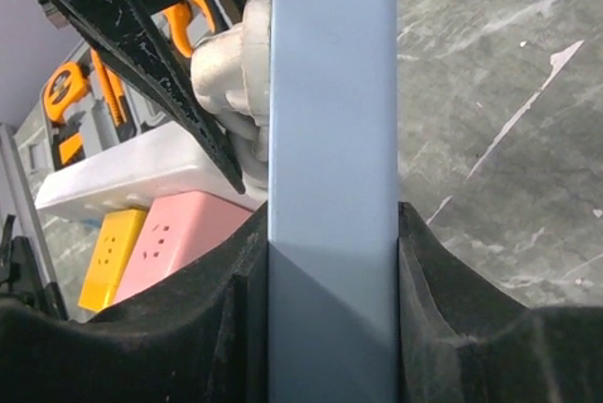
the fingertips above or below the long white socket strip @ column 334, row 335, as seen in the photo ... above
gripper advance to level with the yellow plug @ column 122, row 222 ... 90 mm
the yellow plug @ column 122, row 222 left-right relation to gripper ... left
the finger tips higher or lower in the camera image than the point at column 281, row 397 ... higher
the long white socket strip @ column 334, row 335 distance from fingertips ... 46 mm
